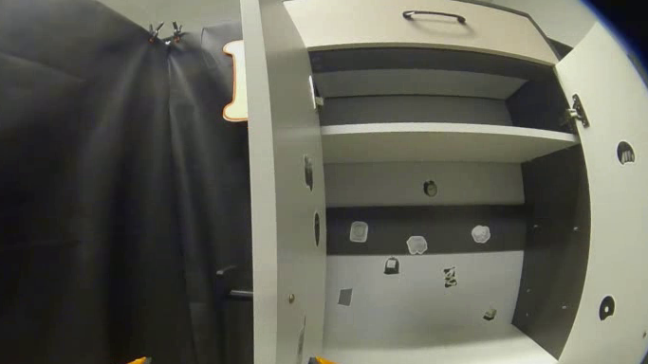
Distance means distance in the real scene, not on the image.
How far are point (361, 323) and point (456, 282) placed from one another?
10.01 inches

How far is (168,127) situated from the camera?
0.76 meters

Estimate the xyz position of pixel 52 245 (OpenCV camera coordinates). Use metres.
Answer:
(-0.444, 0.106, 0.343)

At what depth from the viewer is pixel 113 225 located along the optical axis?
0.51 metres

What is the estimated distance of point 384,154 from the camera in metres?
0.58

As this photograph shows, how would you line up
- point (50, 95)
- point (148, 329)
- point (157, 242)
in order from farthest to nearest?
1. point (157, 242)
2. point (148, 329)
3. point (50, 95)

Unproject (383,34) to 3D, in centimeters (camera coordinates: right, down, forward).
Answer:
(10.5, -24.6, 39.7)

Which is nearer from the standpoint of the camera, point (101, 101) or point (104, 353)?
point (104, 353)

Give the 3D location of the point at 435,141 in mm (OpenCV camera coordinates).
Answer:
(181, -76, 460)

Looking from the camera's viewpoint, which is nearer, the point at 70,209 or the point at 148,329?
the point at 70,209

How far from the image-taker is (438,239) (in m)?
0.66

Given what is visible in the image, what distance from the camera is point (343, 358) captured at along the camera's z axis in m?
0.54

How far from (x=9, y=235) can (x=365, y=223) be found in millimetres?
687

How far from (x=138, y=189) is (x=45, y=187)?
0.879 feet

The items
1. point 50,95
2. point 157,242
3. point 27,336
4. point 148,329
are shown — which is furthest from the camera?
point 157,242

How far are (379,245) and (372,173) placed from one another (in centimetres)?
17.7

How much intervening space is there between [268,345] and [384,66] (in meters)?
0.49

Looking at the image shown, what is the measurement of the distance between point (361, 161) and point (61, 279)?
0.65m

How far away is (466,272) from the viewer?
641 mm

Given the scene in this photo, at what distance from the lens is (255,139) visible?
0.18 metres

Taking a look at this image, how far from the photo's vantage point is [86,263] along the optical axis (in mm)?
412

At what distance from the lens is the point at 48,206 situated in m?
0.35

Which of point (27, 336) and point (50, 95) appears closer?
point (27, 336)
